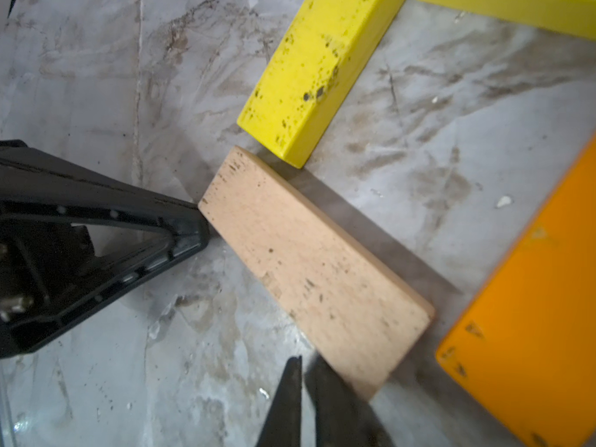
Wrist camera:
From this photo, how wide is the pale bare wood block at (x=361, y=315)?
30mm
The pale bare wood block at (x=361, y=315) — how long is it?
87mm
